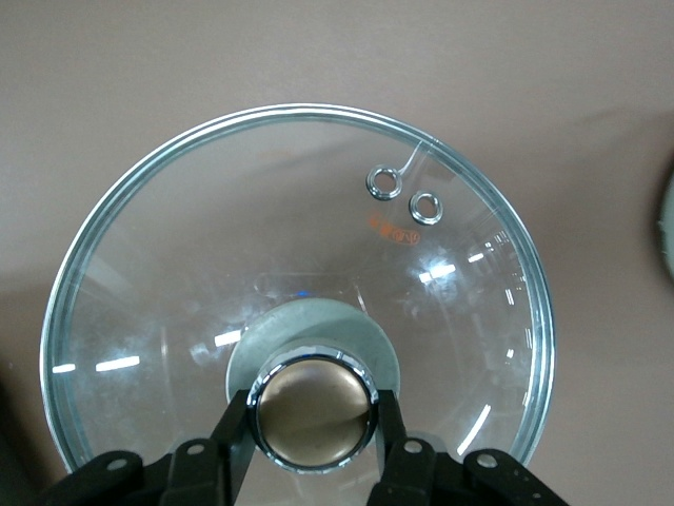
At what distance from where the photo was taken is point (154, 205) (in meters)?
0.208

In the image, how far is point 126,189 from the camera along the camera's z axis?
18.2 cm

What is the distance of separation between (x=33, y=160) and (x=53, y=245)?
84 millimetres

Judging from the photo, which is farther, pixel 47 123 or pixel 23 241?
pixel 23 241

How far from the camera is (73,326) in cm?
18.8

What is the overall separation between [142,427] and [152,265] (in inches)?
3.19

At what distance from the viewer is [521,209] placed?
0.395 metres

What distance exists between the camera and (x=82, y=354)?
7.52 inches

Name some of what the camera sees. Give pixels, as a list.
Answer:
- glass lid (298,285)

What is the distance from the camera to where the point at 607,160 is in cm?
37.9

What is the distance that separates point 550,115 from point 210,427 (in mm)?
372

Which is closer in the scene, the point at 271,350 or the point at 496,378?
the point at 271,350

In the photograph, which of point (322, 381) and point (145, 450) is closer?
point (322, 381)

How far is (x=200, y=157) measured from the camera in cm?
19.6

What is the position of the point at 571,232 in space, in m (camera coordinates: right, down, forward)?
(0.228, -0.025, 0.401)

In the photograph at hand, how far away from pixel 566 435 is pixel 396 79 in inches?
17.31

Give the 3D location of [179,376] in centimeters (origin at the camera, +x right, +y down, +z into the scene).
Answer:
(-8.1, 6.0, 20.6)

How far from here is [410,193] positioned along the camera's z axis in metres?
0.200
